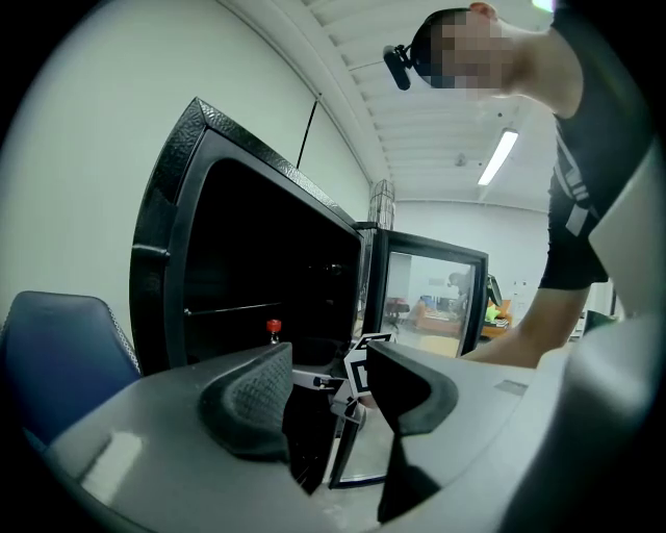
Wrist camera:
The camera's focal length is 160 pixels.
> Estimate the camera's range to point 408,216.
3.30 m.
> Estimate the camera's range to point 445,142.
1.60 m.
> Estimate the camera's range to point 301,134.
1.01 m.
